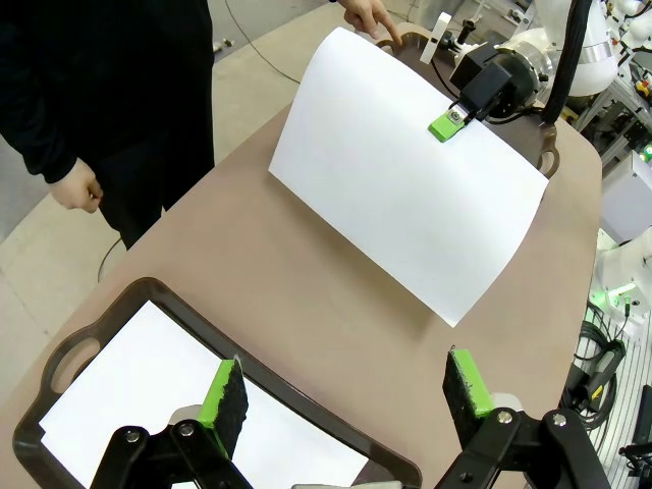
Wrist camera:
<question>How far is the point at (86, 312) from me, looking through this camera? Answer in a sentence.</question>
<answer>Seen from the camera, the point at (86, 312) lies at a depth of 36 centimeters.</answer>
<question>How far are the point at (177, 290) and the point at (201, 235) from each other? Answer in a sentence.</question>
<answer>The vector from the point at (177, 290) to the point at (201, 235) has a length of 8 centimeters.</answer>
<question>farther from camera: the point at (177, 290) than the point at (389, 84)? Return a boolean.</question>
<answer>true</answer>
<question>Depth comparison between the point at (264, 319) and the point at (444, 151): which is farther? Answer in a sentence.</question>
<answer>From the camera's viewpoint, the farther of the point at (264, 319) and the point at (444, 151) is the point at (264, 319).</answer>
